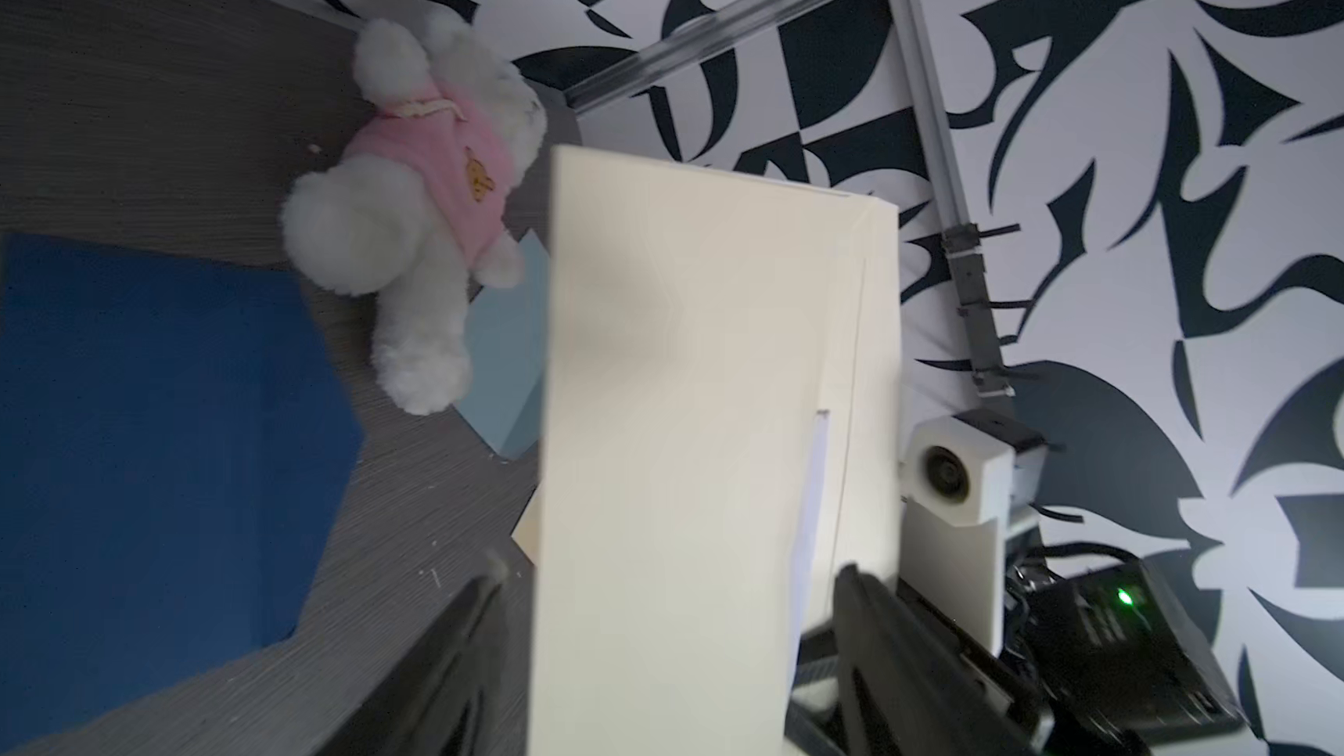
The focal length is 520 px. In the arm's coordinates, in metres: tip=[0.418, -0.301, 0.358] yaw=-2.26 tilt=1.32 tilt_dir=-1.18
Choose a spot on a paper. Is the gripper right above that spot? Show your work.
Paper: at (177, 436)
Where the gripper would land: (528, 612)
Offset right in the picture ≈ 0.023 m (as if seen from straight overhead; perspective puts the point's pixel left of the landing spot)
Offset up in the picture ≈ 0.093 m
Picture right, in the arm's axes = (cos(yaw), sin(yaw)) = (cos(-2.26), sin(-2.26)) = (-0.636, -0.772)
Picture up, in the arm's axes = (-sin(yaw), cos(yaw)) = (0.772, -0.636)
Move = offset right × picture right + offset up × picture up = 0.023 × (-0.636, -0.772) + 0.093 × (0.772, -0.636) = (0.057, -0.077) m
Target = tip + move = (0.418, -0.301) + (0.057, -0.077) = (0.475, -0.378) m
Length of the move = √(0.057² + (-0.077)²) = 0.096 m
Lined up (within 0.02 m)? 0.096 ≥ 0.02, so no
